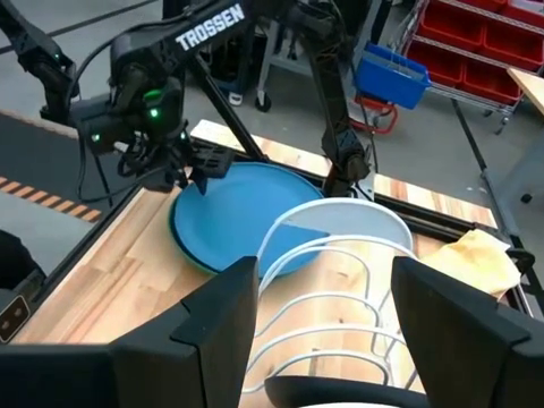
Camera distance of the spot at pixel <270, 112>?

About 267.1 cm from the camera.

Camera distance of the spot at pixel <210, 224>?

About 61.1 cm from the camera.

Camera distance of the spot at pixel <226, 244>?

About 58.8 cm from the camera.

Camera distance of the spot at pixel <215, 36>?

About 48.3 cm from the camera.

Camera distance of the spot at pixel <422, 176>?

About 252.6 cm from the camera.

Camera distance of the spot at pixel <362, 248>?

About 68.4 cm from the camera.

